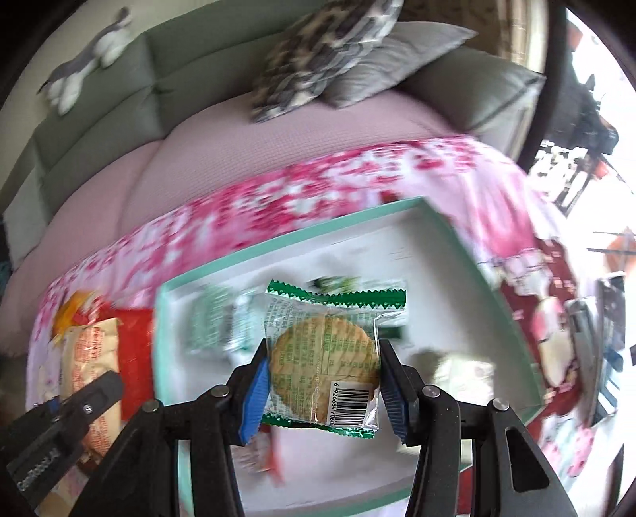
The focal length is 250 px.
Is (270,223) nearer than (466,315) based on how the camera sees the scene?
No

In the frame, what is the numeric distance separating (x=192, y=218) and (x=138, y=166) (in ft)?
1.716

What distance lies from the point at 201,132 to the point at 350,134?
1.174 ft

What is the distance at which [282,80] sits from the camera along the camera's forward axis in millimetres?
348

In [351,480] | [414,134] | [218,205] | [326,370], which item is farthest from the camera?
[414,134]

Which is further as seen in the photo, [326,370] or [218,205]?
[218,205]

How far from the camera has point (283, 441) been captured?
0.158 m

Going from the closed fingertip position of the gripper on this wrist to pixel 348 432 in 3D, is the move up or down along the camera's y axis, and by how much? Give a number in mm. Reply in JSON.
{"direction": "down", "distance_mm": 31}

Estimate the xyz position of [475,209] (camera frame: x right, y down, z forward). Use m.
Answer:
(0.186, -0.086, 0.247)

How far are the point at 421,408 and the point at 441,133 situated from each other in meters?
0.481

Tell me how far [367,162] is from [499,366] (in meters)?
0.294

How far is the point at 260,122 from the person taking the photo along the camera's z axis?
390mm

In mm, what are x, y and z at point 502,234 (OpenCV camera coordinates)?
(210, -53, 225)

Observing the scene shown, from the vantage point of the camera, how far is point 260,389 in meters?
0.087

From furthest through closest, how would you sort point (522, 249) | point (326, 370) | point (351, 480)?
point (522, 249) > point (351, 480) > point (326, 370)

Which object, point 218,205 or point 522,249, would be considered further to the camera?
point 218,205

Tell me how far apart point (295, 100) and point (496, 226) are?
16.12 inches

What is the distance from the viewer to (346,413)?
93 mm

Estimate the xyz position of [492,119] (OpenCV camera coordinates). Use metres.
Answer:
(0.345, -0.327, 0.325)

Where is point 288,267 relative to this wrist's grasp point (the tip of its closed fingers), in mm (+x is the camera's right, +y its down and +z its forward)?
(-34, -49, 106)

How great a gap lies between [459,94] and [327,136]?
304 millimetres

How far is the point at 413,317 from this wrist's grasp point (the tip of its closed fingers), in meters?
0.100

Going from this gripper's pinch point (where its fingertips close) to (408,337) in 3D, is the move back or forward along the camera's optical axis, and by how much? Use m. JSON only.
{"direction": "forward", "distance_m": 0.058}

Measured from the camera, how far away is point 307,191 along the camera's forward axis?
0.952ft

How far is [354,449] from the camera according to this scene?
0.150 meters

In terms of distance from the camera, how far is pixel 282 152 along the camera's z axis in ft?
1.145

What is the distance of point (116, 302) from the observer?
0.204m
